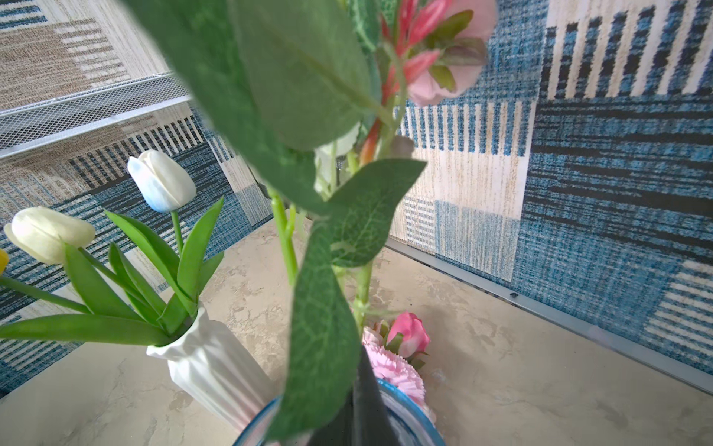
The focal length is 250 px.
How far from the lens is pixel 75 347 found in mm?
574

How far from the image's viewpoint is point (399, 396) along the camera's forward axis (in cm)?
11.9

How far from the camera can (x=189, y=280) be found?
0.226 metres

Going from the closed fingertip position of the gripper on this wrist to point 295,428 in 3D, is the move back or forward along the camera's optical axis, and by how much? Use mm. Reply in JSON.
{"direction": "back", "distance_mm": 39}

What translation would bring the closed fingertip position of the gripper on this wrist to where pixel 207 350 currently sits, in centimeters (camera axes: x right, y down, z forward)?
(-13.9, 6.4, 14.3)

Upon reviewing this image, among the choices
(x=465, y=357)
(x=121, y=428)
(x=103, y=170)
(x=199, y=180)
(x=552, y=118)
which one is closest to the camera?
(x=552, y=118)

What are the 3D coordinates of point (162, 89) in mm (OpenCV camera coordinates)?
(-410, -264, 540)

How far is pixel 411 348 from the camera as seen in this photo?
0.991ft

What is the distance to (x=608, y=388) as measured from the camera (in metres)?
0.269

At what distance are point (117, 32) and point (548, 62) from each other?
2.410 feet

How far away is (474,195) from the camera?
0.378 metres

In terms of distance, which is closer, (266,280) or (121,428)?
(121,428)

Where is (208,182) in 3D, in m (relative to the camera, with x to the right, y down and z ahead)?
(-0.385, -0.096, 0.670)

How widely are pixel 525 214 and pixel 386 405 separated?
355mm

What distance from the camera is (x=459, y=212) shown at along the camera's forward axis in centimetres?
41.1

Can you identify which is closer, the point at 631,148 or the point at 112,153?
the point at 631,148

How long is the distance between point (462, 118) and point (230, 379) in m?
0.398

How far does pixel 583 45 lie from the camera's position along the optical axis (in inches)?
8.81

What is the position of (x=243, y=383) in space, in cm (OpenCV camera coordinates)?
(-11.8, 16.3, 26.9)

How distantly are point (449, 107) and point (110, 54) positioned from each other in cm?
65.5

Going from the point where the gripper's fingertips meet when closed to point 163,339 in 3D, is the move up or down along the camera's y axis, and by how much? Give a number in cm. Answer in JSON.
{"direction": "down", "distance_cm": 4.9}

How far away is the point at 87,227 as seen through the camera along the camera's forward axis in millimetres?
202

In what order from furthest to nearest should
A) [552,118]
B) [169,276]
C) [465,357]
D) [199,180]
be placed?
[199,180] → [465,357] → [552,118] → [169,276]

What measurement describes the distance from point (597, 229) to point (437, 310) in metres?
0.216

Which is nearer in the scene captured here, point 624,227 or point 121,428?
point 624,227

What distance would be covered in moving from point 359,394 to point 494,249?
0.395 m

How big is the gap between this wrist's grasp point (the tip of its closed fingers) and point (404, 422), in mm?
34
